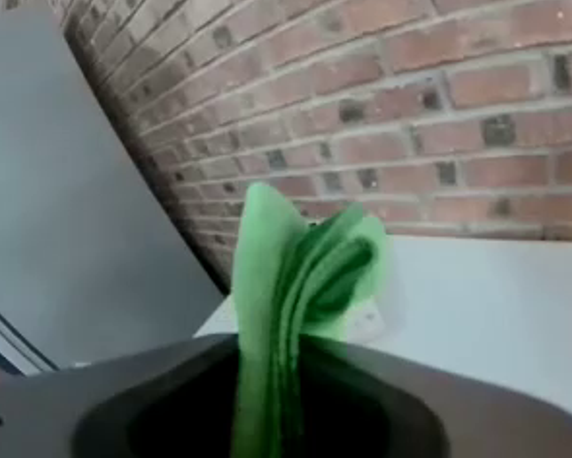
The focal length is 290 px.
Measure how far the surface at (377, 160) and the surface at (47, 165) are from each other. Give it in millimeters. They're about 693 millimeters apart.
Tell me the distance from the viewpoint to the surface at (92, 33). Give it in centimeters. Approximately 55.5 centimeters.
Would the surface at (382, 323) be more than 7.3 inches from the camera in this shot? yes
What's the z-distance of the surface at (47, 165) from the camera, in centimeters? Close to 53.9 centimeters.
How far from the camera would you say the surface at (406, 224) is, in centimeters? 46.8 centimeters.
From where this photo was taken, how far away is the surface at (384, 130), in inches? About 15.0 inches from the camera.
